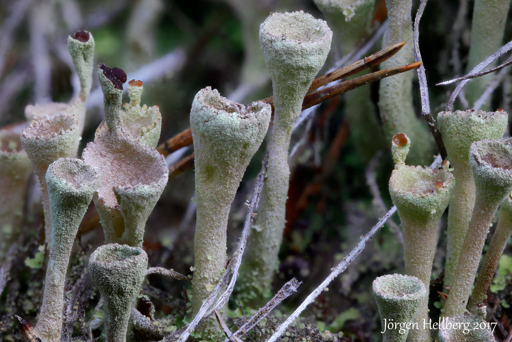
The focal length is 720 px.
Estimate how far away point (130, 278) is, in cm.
5.5
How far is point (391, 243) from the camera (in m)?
0.084
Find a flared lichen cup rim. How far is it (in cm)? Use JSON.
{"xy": [295, 28], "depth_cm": 6.4}
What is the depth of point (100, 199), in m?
0.060
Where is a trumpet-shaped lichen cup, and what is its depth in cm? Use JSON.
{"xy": [290, 88], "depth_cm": 6.3}
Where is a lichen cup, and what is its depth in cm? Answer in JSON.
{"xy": [49, 150], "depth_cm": 6.1}
